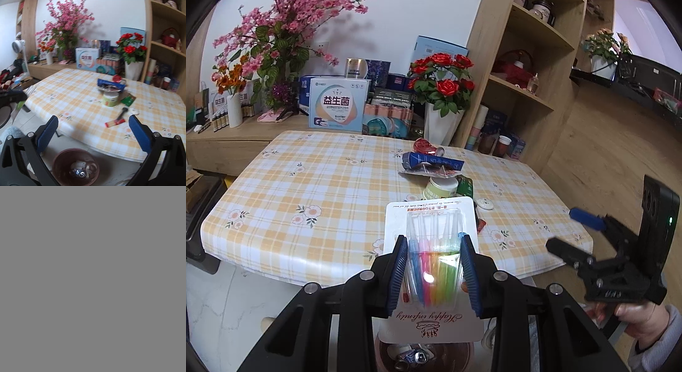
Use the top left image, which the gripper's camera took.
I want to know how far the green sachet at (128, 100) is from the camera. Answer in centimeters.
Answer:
Approximately 44.1 cm
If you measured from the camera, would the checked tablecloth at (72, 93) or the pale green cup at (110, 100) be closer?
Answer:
The pale green cup
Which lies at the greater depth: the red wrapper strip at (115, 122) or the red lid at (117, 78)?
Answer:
The red lid
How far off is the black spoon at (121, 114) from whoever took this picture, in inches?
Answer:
Approximately 14.5 in
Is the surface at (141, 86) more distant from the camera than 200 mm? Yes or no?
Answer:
Yes
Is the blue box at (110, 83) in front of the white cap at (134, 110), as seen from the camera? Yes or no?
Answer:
No
